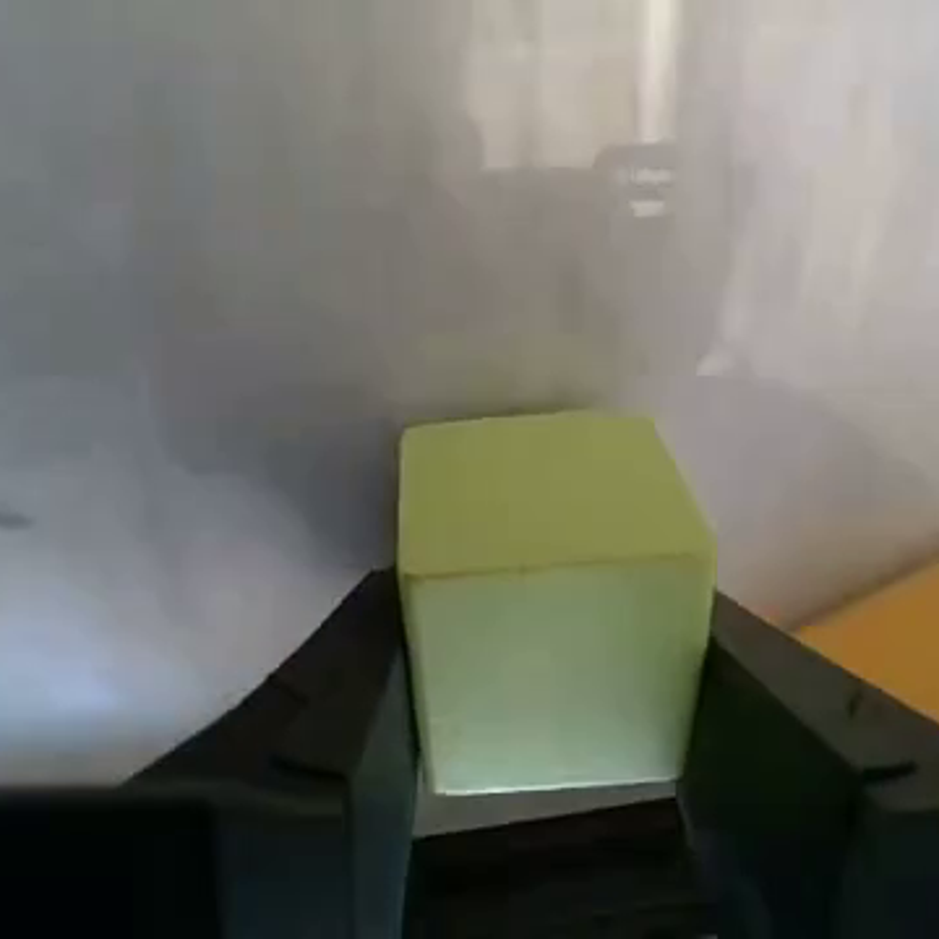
Measuring each object's horizontal distance from the right edge of the image, which is closer, the yellow wedge block @ <932, 637> or the green cube @ <556, 546>?
A. the yellow wedge block
B. the green cube
A.
Suppose a caption reads 'the green cube @ <556, 546> appears on the right side of the yellow wedge block @ <932, 637>'. Is the caption in error?
A. yes
B. no
A.
